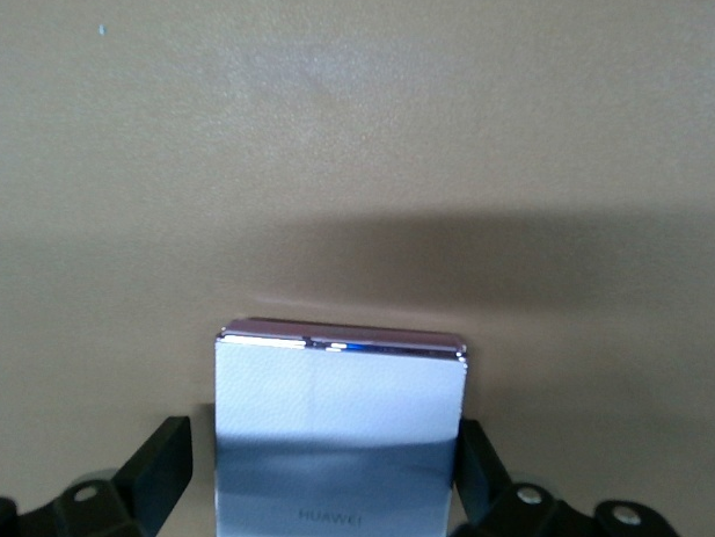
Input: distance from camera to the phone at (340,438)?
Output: It's 13.2 cm away.
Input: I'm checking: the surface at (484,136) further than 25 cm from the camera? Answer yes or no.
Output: No.
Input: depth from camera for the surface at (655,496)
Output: It's about 14.3 cm away.
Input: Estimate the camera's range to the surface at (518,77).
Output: The camera is 12.4 cm from the surface at (518,77).
